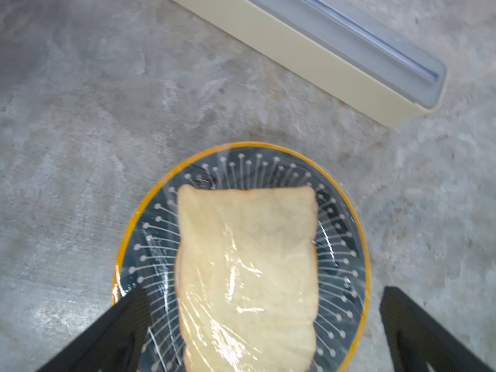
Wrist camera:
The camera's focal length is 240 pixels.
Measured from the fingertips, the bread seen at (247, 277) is 10 cm away.
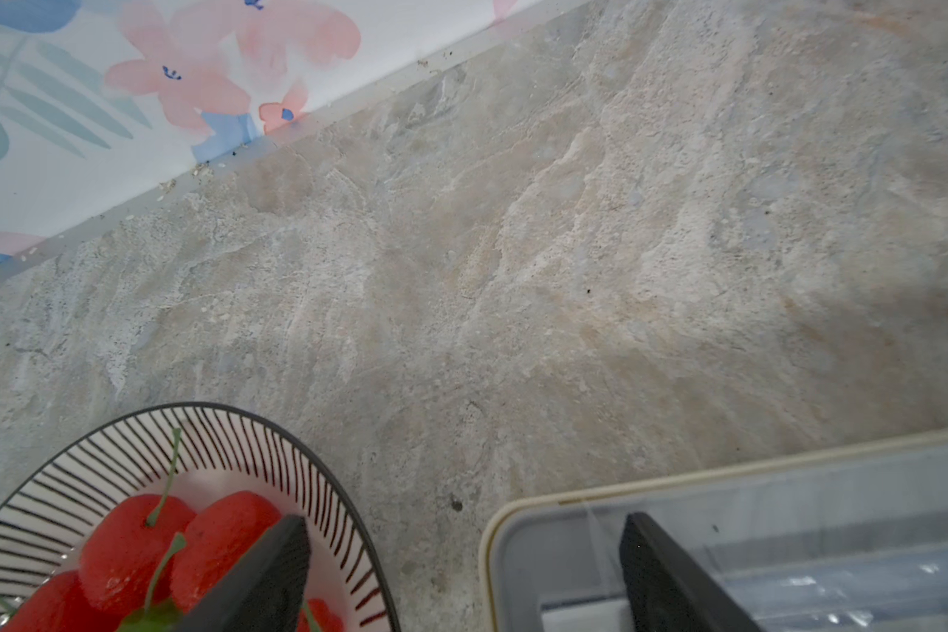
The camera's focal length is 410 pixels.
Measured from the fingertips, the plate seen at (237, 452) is 12 cm away.
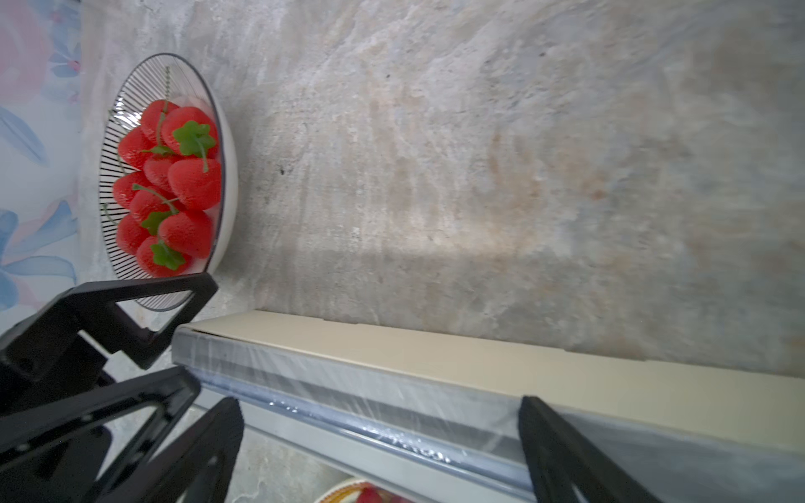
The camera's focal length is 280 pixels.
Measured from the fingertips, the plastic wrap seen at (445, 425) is 3 cm away.
